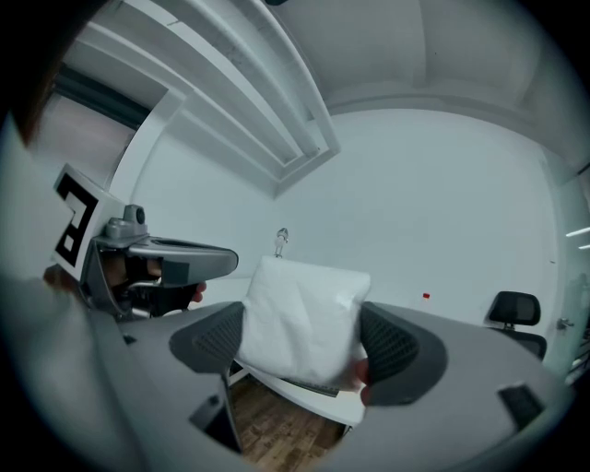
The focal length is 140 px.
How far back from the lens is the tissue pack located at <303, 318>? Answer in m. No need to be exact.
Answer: Around 0.07 m.
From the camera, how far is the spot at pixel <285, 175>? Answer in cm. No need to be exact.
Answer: Around 121 cm.
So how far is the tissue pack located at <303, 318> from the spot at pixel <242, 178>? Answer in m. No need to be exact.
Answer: Around 1.03 m.
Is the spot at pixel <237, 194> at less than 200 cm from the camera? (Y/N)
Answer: Y.
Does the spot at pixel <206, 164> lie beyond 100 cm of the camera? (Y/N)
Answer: N.
